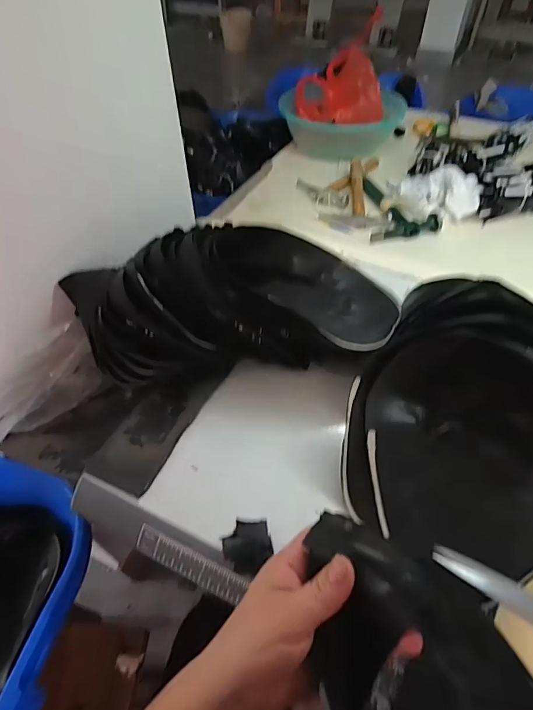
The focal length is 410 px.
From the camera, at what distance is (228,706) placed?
0.792ft

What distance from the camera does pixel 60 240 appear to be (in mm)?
701

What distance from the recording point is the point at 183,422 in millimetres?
467

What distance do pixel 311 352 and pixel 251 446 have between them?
12.6 cm

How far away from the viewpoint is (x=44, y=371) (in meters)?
0.544

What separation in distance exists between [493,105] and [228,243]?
7.186 feet

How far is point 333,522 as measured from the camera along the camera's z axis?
0.284m

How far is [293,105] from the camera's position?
3.252 feet

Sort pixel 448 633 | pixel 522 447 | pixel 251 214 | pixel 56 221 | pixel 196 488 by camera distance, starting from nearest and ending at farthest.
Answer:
pixel 448 633, pixel 522 447, pixel 196 488, pixel 56 221, pixel 251 214

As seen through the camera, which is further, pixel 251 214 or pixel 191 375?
pixel 251 214

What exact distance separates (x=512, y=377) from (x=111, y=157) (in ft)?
2.395

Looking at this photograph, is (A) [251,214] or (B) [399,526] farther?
(A) [251,214]

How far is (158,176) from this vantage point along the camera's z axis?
2.654ft

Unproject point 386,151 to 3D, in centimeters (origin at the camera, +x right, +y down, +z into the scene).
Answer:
(29.5, -50.2, 102.0)

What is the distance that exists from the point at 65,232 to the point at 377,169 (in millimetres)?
690

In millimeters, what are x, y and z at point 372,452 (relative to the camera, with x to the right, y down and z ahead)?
(101, 93, 397)

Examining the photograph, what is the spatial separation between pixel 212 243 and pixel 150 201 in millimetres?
417

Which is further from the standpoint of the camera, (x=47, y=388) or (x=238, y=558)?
(x=47, y=388)

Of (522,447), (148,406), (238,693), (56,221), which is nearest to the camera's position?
(238,693)

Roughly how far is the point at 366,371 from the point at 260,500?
166mm

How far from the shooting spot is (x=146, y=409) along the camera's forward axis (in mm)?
475

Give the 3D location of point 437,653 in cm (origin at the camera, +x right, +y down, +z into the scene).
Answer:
(13.0, 22.8, 31.6)

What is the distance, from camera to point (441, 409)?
0.402 m
